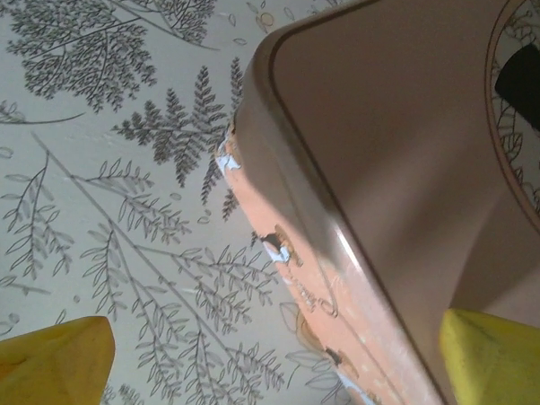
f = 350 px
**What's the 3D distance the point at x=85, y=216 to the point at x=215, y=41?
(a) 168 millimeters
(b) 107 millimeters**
(b)

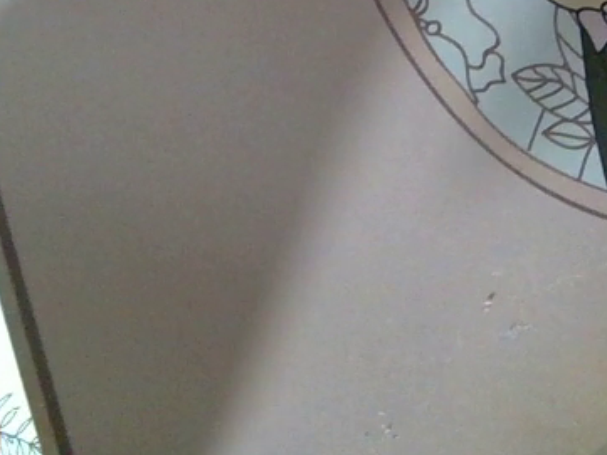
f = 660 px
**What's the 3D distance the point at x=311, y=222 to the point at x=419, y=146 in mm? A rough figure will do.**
20 millimeters.

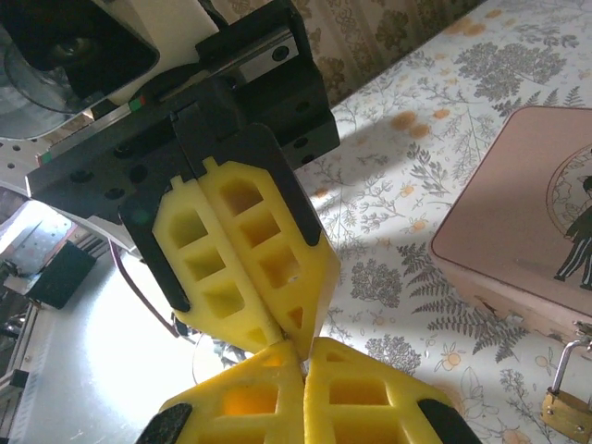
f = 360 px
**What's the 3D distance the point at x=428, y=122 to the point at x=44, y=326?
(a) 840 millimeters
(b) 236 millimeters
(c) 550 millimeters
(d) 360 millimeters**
(a)

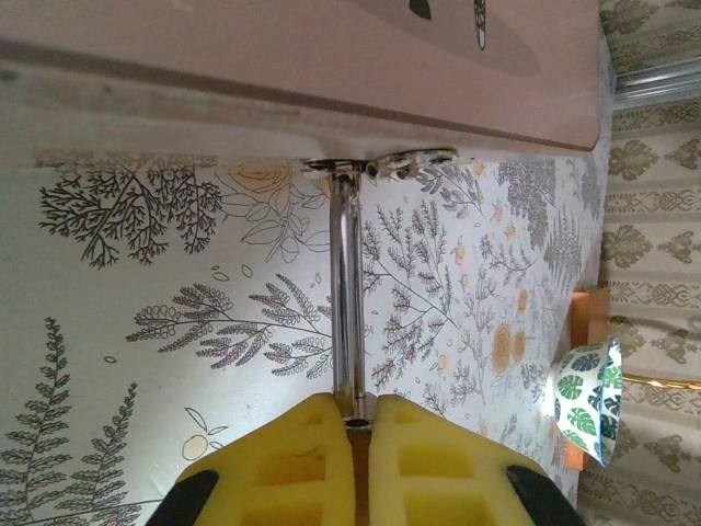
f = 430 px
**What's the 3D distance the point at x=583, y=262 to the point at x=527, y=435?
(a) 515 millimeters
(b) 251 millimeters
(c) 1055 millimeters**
(b)

